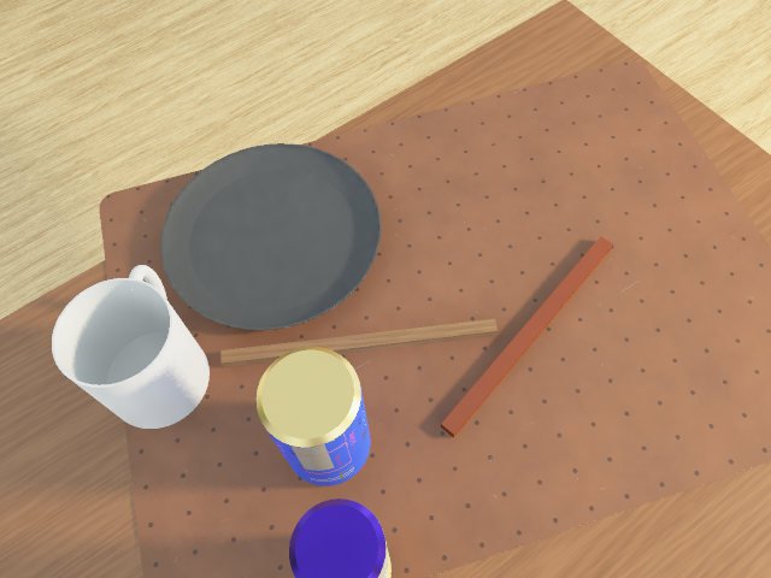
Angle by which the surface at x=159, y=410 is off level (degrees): 90
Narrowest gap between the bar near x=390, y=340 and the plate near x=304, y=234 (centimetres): 1.3
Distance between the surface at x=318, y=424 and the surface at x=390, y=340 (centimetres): 15.8
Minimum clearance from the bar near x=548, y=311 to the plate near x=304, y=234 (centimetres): 12.9
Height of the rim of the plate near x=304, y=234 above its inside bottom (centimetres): 1.2
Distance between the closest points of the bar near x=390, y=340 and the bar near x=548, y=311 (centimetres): 1.4
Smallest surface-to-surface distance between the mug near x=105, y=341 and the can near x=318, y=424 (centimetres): 7.9
